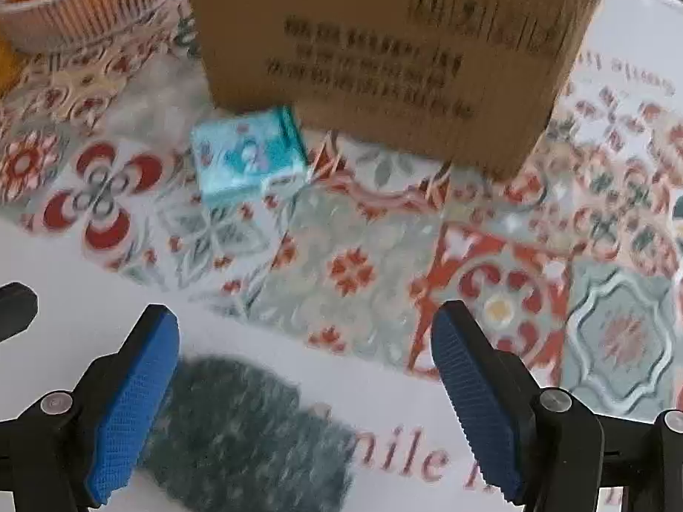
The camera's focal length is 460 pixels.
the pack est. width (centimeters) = 7.1
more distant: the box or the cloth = box
